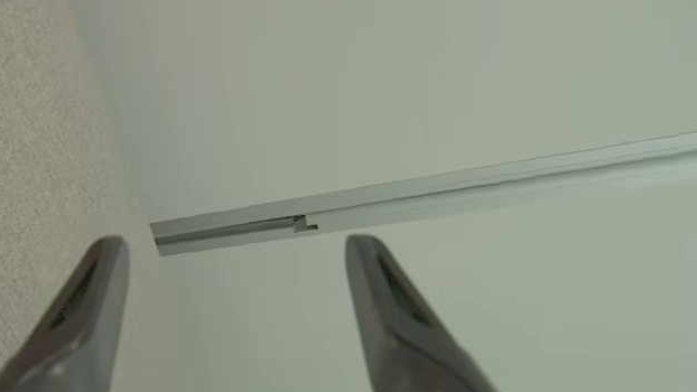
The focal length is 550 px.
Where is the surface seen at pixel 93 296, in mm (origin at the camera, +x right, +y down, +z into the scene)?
(-40, 16, 81)

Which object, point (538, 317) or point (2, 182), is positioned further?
point (538, 317)

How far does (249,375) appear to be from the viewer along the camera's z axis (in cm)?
93.1

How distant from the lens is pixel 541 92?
2.424 ft

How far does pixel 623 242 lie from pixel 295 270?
464 mm

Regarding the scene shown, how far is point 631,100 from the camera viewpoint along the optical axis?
75.3 cm

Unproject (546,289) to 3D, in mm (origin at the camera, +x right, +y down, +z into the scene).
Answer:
(286, 139, 864)

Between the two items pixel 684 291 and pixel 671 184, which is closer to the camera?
pixel 671 184

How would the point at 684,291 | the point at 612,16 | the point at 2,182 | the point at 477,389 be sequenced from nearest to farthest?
the point at 477,389 → the point at 2,182 → the point at 612,16 → the point at 684,291

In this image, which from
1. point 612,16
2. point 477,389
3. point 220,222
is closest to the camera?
point 477,389

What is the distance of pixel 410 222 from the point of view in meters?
0.805

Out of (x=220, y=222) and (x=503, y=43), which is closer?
(x=503, y=43)

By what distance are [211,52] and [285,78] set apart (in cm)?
9.8

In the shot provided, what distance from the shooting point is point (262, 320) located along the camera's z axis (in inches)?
34.69

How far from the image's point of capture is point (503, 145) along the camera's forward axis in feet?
2.528

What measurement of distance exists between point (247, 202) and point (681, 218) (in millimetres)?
597

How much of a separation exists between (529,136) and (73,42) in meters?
0.589

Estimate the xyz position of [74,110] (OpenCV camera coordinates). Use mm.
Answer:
(-171, -55, 322)

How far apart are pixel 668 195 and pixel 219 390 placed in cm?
74.5

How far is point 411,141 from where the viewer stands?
758mm

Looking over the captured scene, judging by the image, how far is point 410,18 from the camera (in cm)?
67.6

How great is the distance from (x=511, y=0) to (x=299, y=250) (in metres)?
0.431

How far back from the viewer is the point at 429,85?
2.368ft
